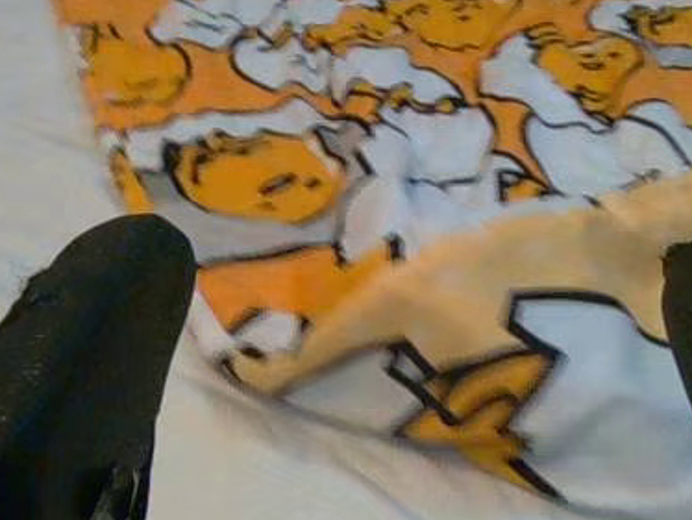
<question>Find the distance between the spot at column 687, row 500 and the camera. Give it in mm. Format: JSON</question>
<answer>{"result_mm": 304}</answer>
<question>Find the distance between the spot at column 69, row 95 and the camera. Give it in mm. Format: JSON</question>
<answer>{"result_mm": 628}</answer>
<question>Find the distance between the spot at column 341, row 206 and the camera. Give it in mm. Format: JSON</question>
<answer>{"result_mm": 465}</answer>
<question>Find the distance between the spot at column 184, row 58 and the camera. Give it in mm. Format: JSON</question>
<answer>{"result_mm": 657}</answer>
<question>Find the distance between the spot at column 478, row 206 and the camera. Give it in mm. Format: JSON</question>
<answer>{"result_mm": 460}</answer>
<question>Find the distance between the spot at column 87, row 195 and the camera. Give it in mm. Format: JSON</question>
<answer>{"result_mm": 512}</answer>
